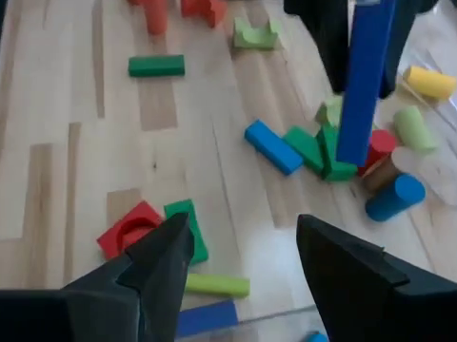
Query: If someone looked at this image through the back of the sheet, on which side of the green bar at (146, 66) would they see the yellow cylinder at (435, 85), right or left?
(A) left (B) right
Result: A
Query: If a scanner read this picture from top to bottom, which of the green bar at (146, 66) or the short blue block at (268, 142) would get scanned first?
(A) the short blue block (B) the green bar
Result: B
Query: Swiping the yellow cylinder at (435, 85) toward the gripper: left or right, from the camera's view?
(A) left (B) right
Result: A
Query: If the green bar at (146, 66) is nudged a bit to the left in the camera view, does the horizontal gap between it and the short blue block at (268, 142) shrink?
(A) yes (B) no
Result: B
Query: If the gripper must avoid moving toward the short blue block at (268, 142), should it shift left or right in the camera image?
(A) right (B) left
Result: B
